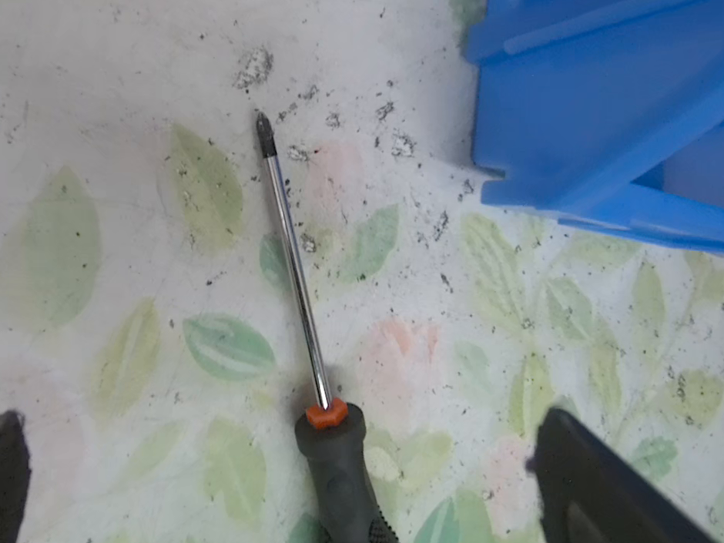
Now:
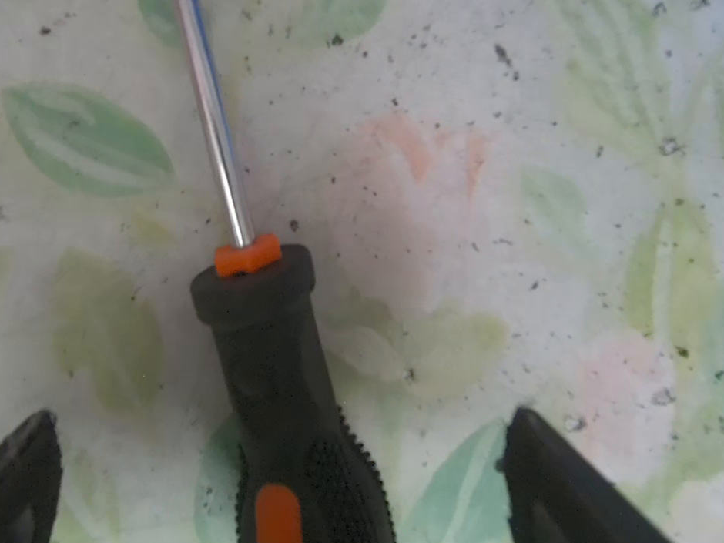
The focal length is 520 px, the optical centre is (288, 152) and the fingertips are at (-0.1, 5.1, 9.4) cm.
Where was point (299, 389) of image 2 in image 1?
[363, 492]
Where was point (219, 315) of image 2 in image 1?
[314, 450]
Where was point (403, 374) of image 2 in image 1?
[397, 475]
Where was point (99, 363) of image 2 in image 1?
[229, 489]
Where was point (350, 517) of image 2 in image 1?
out of view
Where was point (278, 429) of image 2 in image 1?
[352, 516]
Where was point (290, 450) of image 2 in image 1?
[360, 528]
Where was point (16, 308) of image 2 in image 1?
[182, 458]
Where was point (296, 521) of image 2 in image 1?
out of view
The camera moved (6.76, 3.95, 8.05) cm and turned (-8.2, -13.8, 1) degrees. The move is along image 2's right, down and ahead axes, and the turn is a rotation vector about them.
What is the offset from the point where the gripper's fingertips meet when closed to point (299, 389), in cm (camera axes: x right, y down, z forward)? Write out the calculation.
In image 1: (363, 492)
Lens distortion: small
With the camera's turn undone = (363, 492) rotated by (8.2, 13.8, -1) degrees = (492, 409)
Parallax in x = 492 - 299 = 193 px
Pixels from centre = 492 - 288 = 204 px
Depth = (focal length * move right - pixels from centre * move ahead) / parallax = (520 * 6.76 - 204 * 8.05) / 193 = (3515.2 - 1642.2) / 193 = 1873 / 193 = 9.7 cm
Right of the camera ~ 0.2 cm
Down from the camera ~ 4.2 cm
From the fingertips = (right, down, depth) - fingertips = (0.2, 4.2, 9.7) - (-0.1, 5.1, 9.4) = (0.3, -0.9, 0.3) cm
Would the fingertips close on that exact spot? maybe
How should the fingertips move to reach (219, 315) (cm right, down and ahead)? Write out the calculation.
In image 1: (314, 450)
Lens distortion: small
With the camera's turn undone = (314, 450) rotated by (8.2, 13.8, -1) degrees = (442, 366)
Parallax in x = 442 - 219 = 223 px
Pixels from centre = 442 - 288 = 154 px
Depth = (focal length * move right - pixels from centre * move ahead) / parallax = (520 * 6.76 - 154 * 8.05) / 223 = (3515.2 - 1239.7) / 223 = 2275.5 / 223 = 10.2 cm
Right of the camera ~ -1.4 cm
Down from the camera ~ 3.0 cm
From the fingertips = (right, down, depth) - fingertips = (-1.4, 3.0, 10.2) - (-0.1, 5.1, 9.4) = (-1.3, -2.1, 0.8) cm
Would the fingertips close on that exact spot? no
